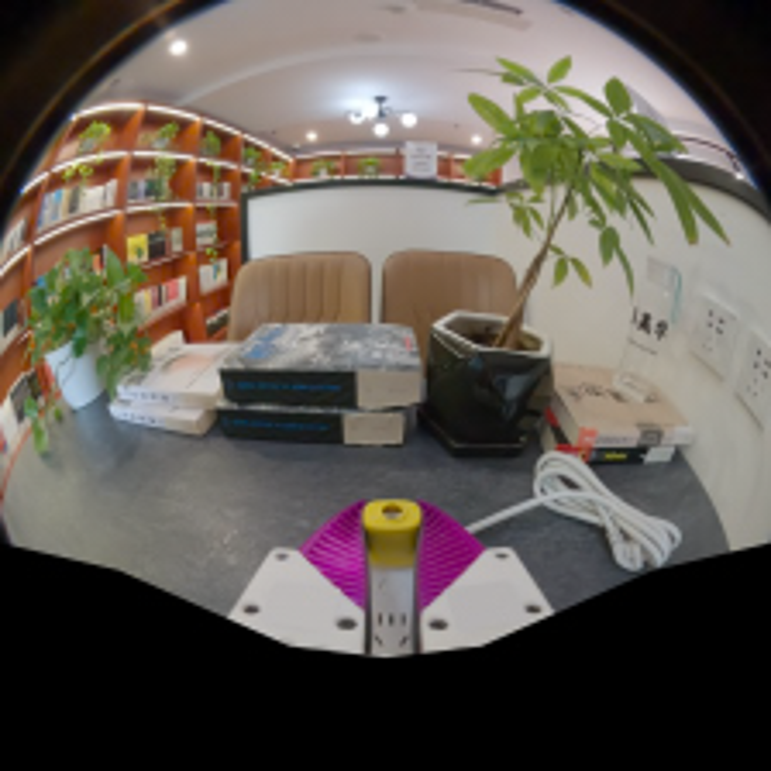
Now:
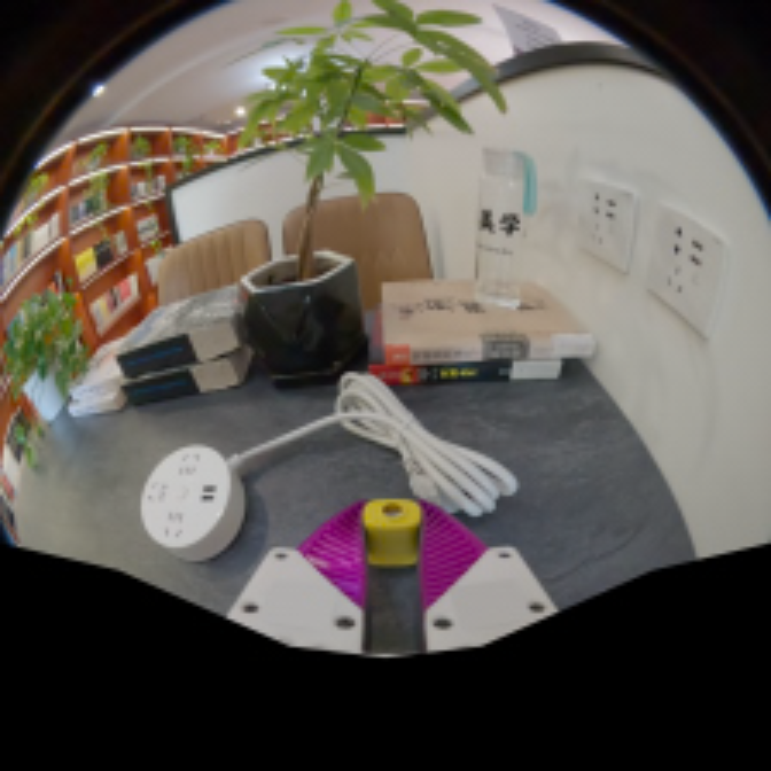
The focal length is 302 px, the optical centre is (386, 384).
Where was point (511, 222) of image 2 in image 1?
[663, 328]
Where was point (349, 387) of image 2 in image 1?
[551, 465]
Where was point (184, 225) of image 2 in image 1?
[256, 239]
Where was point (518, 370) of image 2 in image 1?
[650, 454]
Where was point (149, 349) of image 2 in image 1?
[285, 375]
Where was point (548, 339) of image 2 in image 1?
[672, 430]
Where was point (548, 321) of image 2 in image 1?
[667, 414]
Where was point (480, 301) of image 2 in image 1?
[619, 390]
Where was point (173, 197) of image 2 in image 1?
[249, 206]
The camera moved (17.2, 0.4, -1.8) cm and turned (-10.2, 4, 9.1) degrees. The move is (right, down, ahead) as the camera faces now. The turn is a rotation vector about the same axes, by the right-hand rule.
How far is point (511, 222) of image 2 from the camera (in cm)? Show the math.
In image 1: (663, 328)
Lens distortion: too large to triangulate
Estimated depth ~ 25.6 cm
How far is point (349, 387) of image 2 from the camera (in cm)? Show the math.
In image 1: (551, 465)
Lens distortion: too large to triangulate
Estimated depth ~ 26.7 cm
